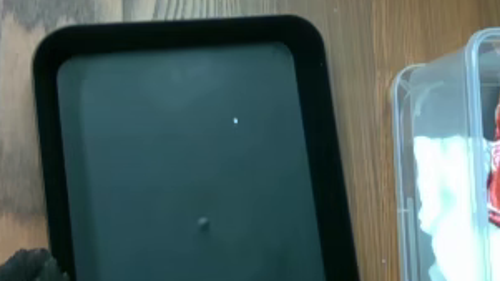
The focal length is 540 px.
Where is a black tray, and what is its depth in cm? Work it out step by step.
Position in the image: (200, 213)
Edge pixels: (48, 222), (344, 192)
Span in the image = √((344 − 48)² + (222 − 192)²) = 298 px
Real span ≈ 19.9 cm
Depth = focal length × real span / span in the image = 540 × 19.9 / 298 = 36.1 cm
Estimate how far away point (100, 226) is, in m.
0.35
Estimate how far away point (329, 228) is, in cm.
40.1
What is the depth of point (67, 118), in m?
0.35
